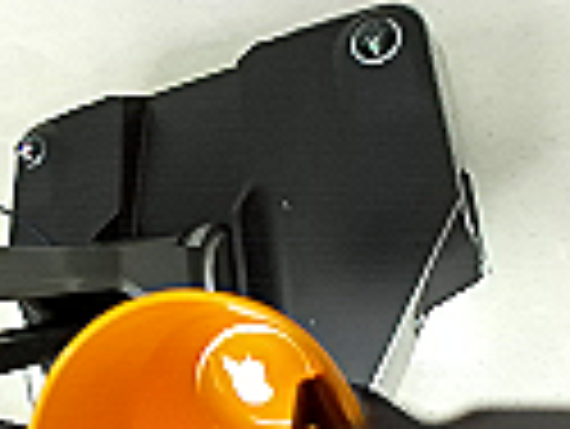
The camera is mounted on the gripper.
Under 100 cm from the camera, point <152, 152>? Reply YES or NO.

YES

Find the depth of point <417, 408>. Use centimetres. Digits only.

70.2

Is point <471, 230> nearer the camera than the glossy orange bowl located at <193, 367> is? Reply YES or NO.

NO

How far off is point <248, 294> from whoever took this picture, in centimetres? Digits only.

42.1

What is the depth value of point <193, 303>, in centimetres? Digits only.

13.9

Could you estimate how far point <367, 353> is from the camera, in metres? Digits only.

0.397

